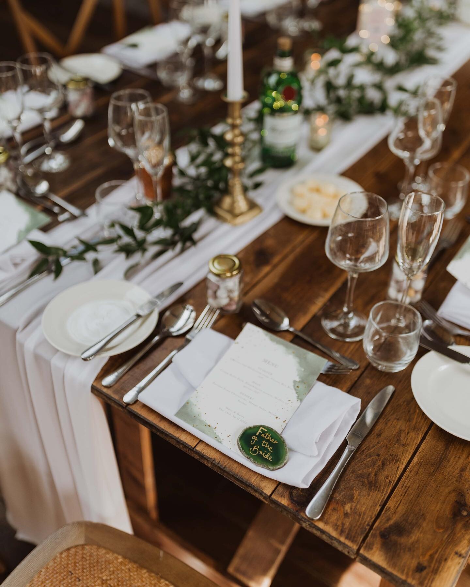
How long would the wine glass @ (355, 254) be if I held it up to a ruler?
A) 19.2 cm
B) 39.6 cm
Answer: A
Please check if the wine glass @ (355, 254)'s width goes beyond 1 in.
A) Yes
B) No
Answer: A
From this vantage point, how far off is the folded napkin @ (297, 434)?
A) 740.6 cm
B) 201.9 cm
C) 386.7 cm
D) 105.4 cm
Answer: D
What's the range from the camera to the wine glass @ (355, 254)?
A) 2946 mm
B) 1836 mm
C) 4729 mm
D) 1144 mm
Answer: D
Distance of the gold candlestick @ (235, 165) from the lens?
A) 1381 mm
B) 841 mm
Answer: A
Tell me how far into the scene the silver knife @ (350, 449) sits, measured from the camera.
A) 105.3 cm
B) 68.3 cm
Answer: A
